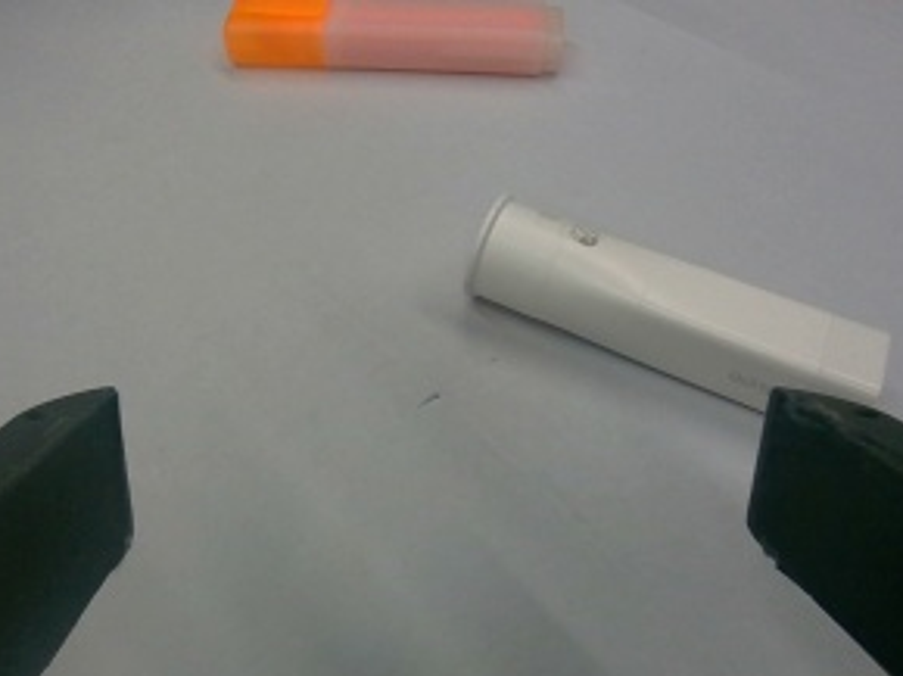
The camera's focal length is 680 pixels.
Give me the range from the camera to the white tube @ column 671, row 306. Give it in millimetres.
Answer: Approximately 146 mm.
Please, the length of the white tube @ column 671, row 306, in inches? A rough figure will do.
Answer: My estimate is 3 in.
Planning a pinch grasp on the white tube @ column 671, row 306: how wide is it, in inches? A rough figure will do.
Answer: Approximately 1 in.
